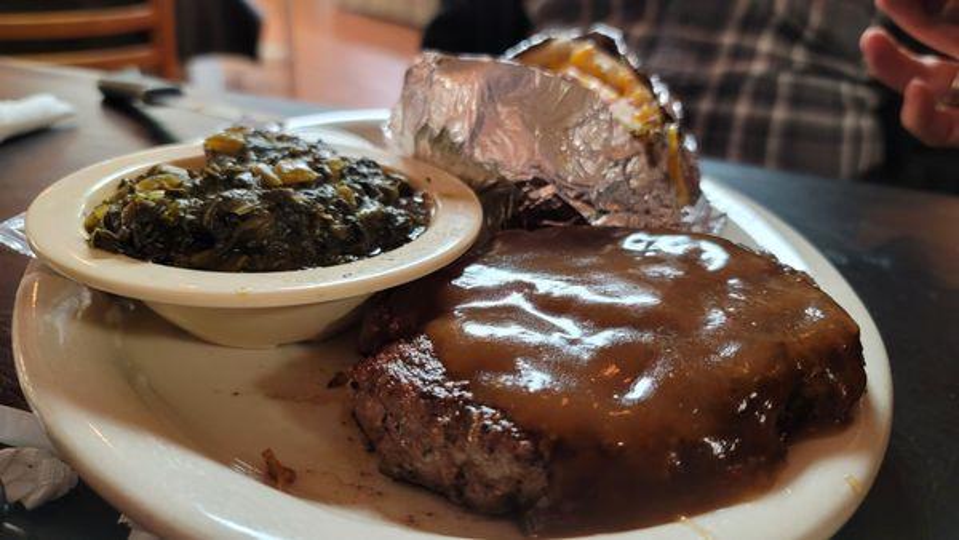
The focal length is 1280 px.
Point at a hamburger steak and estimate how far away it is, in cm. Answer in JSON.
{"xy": [603, 376], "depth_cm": 31.6}
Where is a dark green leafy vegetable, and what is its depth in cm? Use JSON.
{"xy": [259, 208], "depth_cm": 36.2}
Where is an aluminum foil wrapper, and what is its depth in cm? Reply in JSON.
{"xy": [539, 147], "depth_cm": 41.8}
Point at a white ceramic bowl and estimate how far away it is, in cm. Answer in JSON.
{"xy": [245, 291], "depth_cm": 33.4}
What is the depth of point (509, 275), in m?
0.357
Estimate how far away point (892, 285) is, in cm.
45.1
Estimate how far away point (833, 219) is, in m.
0.505
